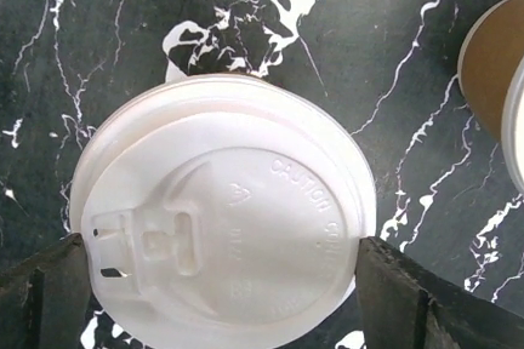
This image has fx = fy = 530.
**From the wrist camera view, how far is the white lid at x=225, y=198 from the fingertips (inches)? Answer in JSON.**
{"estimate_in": 0.7}

